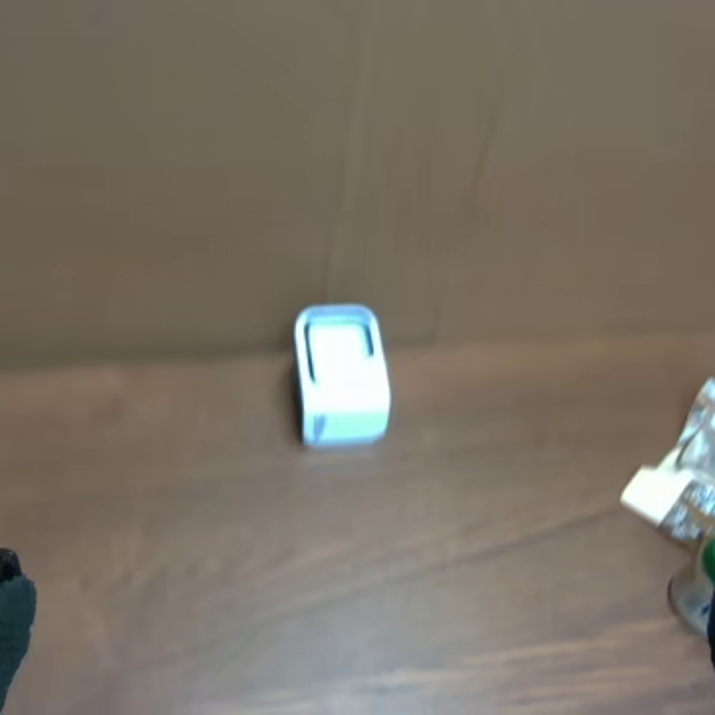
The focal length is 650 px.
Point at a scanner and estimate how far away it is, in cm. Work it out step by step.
Location: (340, 372)
Edge pixels: (337, 304), (347, 446)
Size in pixels = √((347 - 337)² + (446 - 304)²) = 142 px
True size ≈ 15.2 cm
Distance = focal length × true size / size in pixels = 650 × 15.2 / 142 = 69.6 cm
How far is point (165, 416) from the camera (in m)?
0.69
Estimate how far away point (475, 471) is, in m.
0.68
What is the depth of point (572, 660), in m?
0.55
